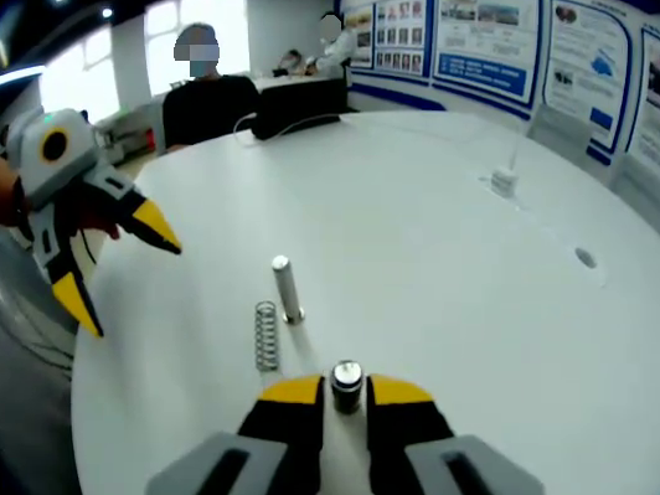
Query: How far off is the bare pin near <283, 288> from whoever took this picture in inches?
Result: I'd estimate 6.4 inches.
Query: Say the depth of point <355, 333>. (Unit: inches)
Result: 7.1 inches or so.
Query: Report the depth value at point <357, 243>. (Unit: inches)
Result: The camera is 10.0 inches from point <357, 243>.
Query: What distance separates point <418, 223> from the camera in inches?
Result: The camera is 10.9 inches from point <418, 223>.
Query: I'd like the distance from the camera to point <562, 328>. (Unit: inches)
Result: About 6.2 inches from the camera.
